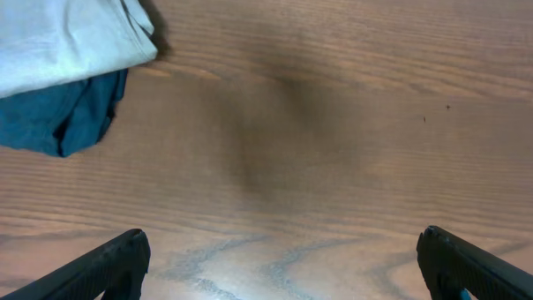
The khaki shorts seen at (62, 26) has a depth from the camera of 288 mm.
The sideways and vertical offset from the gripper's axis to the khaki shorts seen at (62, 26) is 226 mm to the left and 50 mm up.
